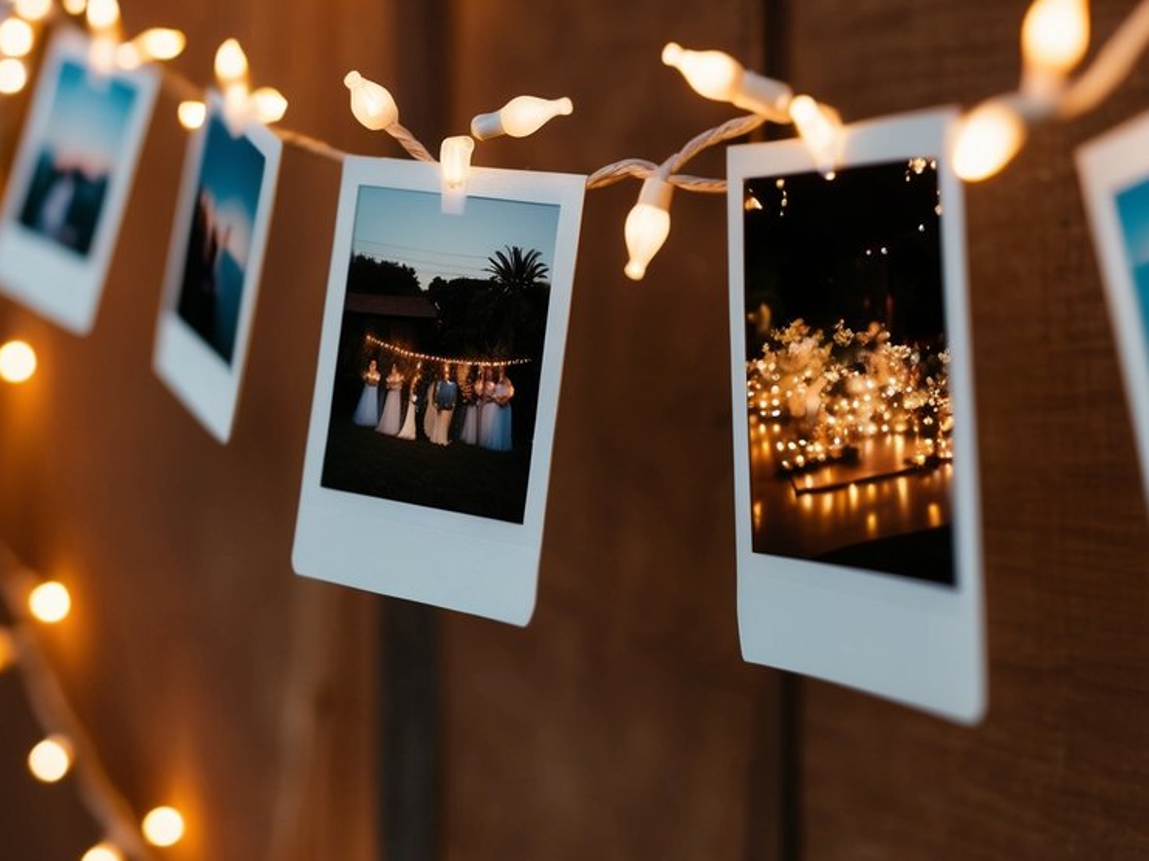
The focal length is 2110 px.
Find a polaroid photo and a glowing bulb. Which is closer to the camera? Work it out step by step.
Polaroid photo: at (858, 417), depth ≈ 33.2 cm
Glowing bulb: at (1059, 22), depth ≈ 27.7 cm
Depths: 27.7 < 33.2
Closer to the camera: glowing bulb
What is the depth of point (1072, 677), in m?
0.39
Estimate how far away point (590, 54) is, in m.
0.47
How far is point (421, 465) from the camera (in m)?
0.36
